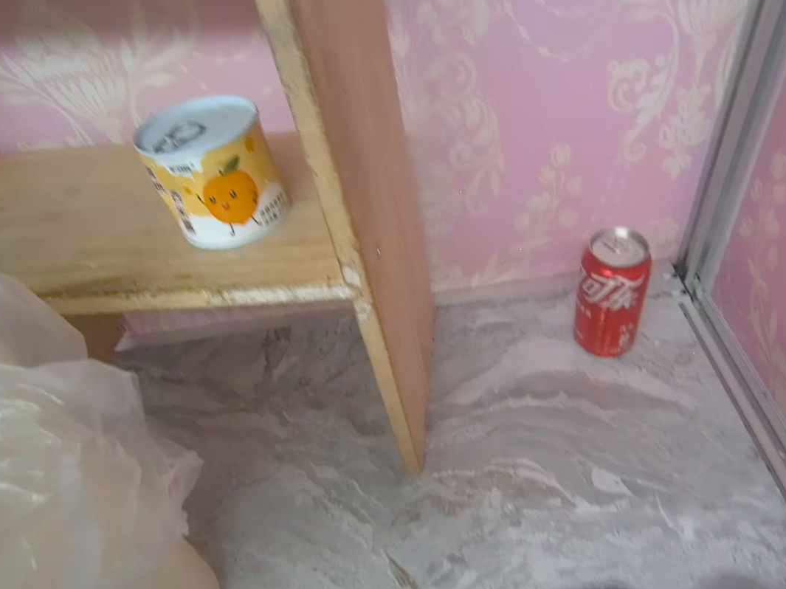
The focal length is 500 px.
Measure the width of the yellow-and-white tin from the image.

2.7 in.

